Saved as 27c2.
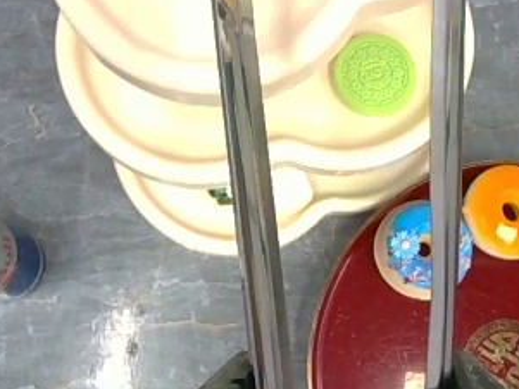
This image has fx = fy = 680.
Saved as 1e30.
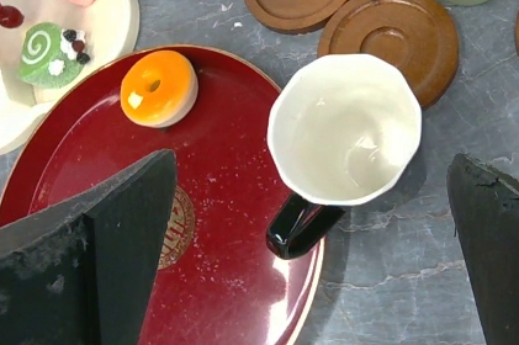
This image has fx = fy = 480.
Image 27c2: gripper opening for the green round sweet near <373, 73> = 45 mm
